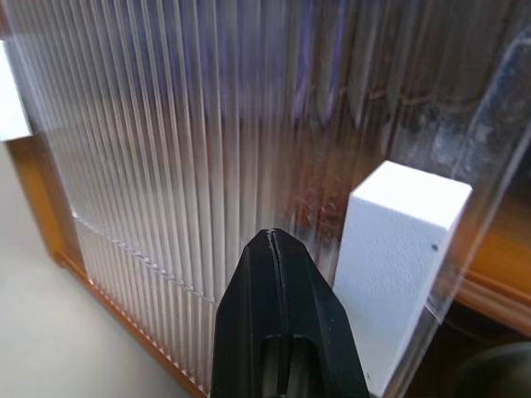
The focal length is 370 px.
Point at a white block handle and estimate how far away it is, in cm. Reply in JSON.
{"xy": [399, 268], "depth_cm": 7.9}
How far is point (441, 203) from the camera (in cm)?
7.4
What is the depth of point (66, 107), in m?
0.17
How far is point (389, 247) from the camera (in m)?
0.08
